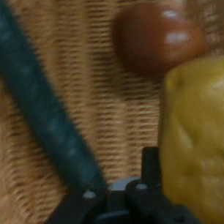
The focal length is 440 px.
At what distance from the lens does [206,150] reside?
0.484 ft

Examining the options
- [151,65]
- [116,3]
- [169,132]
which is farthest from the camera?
[116,3]

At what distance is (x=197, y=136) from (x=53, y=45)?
27.9 centimetres

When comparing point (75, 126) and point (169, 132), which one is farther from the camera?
point (75, 126)

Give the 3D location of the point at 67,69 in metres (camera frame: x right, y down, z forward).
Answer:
(-0.040, -0.038, 0.401)

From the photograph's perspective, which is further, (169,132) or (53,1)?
(53,1)

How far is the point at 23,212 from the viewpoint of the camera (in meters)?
0.394

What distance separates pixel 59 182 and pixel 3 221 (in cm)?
5.6

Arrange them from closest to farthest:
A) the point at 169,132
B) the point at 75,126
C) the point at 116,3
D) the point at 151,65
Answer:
the point at 169,132
the point at 151,65
the point at 75,126
the point at 116,3

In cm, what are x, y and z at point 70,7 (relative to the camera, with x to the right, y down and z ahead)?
(-3.8, -9.6, 40.7)

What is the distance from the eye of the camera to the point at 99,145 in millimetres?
388

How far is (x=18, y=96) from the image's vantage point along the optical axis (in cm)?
35.3

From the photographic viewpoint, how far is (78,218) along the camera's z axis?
0.395 ft

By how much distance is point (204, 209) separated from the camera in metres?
0.147

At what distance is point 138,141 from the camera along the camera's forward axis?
0.382 metres

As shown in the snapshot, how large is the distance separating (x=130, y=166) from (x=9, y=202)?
11.0 centimetres

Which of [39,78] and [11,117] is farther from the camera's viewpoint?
[11,117]

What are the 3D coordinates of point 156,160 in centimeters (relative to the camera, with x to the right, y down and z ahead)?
(1.6, 1.8, 16.1)

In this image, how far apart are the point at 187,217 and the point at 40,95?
25.5 cm

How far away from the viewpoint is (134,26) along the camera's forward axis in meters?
0.332

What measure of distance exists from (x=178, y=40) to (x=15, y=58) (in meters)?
0.127

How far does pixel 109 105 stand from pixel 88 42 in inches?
2.42

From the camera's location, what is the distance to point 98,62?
39.7cm
